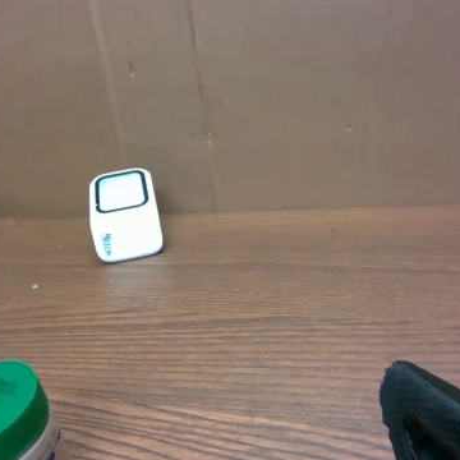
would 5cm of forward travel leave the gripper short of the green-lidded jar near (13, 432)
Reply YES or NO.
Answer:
YES
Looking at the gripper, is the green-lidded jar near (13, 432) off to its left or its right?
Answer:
Left
